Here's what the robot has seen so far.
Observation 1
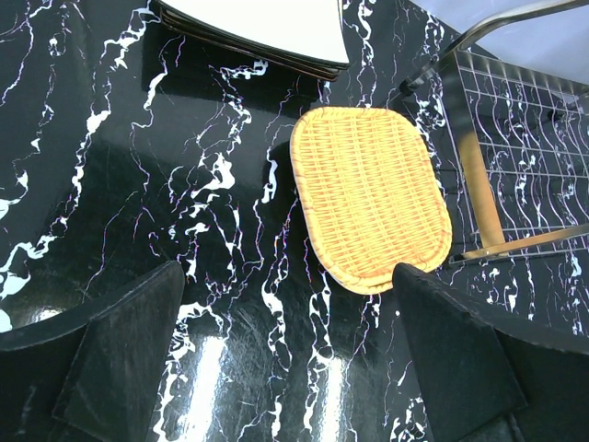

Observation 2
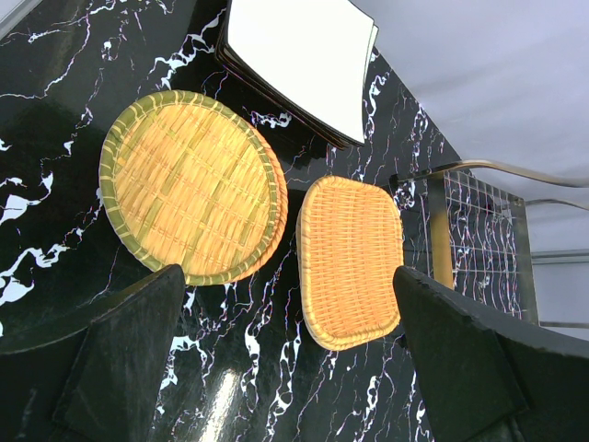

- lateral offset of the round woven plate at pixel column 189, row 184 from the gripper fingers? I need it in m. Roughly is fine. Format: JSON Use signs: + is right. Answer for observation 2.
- {"right_m": -0.10}
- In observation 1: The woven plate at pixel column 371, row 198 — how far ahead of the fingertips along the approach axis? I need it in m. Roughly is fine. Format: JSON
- {"result_m": 0.21}
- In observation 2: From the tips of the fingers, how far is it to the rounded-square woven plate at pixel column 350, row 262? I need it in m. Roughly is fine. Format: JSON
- {"result_m": 0.33}
